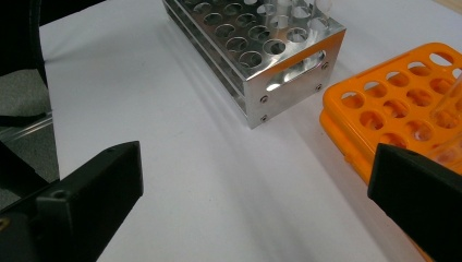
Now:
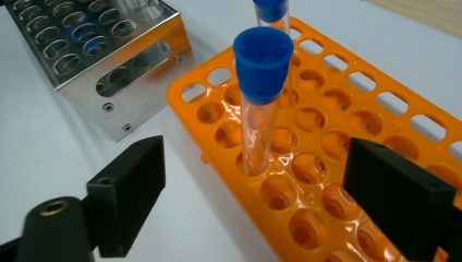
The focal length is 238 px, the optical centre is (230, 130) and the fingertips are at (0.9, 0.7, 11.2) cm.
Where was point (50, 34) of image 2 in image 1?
[227, 30]
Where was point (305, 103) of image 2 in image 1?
out of view
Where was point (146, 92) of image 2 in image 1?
[291, 90]
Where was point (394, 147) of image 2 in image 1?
out of view
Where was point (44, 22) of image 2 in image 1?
[219, 18]
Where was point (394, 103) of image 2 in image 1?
out of view
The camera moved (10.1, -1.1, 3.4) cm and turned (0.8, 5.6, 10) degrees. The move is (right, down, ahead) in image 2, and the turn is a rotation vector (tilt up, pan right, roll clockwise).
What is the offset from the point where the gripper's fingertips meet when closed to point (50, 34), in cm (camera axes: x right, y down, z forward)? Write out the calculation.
Same point in image 1: (227, 30)
Lens distortion: small
Corrected for the turn = (227, 30) rotated by (-0.8, -5.6, -10) degrees = (187, 37)
Shift in x = 187 - 50 = 137 px
Pixels from centre = 187 - 230 = -43 px
Depth = (focal length · move right - pixels from centre · move ahead) / shift = (238 · 10.1 - (-43) · 3.4) / 137 = (2403.8 - (-146.2)) / 137 = 2550 / 137 = 18.6 cm
Right of the camera ≈ -14.3 cm
Down from the camera ≈ -7.6 cm
From the fingertips = (right, down, depth) - fingertips = (-14.3, -7.6, 18.6) - (0.9, 0.7, 11.2) = (-15.2, -8.3, 7.4) cm
Is that point where the fingertips would close? no
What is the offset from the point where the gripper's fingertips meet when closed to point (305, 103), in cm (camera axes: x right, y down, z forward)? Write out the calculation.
Same point in image 1: out of view, so can't triangulate
Depth ≈ 15.0 cm
Right of the camera = (x - centre x) · depth / focal length = (305 - 230) · 15.0 / 238 = 4.7 cm
Down from the camera = (y - centre y) · depth / focal length = (103 - 130) · 15.0 / 238 = -1.7 cm
From the fingertips = (right, down, depth) - fingertips = (4.7, -1.7, 15.0) - (0.9, 0.7, 11.2) = (3.8, -2.4, 3.8) cm
Is that point where the fingertips would close? no
